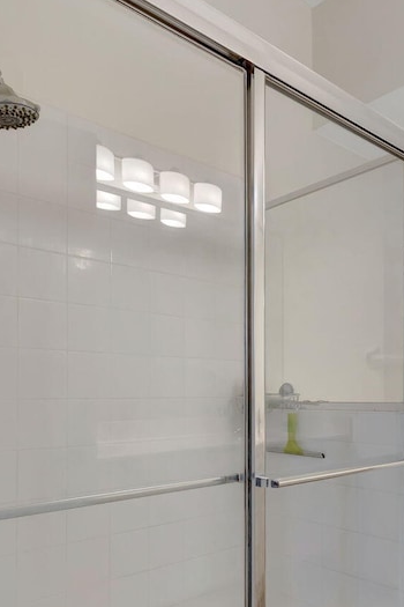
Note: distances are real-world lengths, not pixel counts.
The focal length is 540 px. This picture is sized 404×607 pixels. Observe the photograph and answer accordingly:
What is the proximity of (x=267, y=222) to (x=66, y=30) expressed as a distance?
54 centimetres

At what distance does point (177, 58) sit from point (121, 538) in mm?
1102

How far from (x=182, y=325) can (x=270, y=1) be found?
6.06 feet

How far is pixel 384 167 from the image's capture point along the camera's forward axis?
164cm

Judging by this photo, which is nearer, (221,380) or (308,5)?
(221,380)

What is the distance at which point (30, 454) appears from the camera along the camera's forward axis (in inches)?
44.8

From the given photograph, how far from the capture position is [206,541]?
1.23 meters

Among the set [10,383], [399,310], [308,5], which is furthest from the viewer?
[308,5]

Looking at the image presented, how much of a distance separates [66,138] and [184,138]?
0.89ft

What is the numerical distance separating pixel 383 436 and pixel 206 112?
0.95 m

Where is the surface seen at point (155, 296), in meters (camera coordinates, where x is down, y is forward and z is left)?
(-0.01, 1.30, 0.11)

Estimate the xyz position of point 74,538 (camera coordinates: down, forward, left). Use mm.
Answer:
(549, 1219, 300)

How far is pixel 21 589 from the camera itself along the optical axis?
1.16 meters

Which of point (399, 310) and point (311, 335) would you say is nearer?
point (311, 335)

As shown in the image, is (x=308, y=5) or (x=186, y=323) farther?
(x=308, y=5)

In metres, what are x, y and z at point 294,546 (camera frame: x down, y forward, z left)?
(0.59, 1.25, -0.23)

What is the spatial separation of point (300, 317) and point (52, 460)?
2.18 feet

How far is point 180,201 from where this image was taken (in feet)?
4.48

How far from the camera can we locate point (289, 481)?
3.72ft

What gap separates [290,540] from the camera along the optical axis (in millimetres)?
1232

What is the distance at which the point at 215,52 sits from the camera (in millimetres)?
1244

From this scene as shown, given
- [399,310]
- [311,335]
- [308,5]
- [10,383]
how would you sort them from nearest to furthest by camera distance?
[10,383] < [311,335] < [399,310] < [308,5]

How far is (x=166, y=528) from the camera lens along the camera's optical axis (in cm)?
131
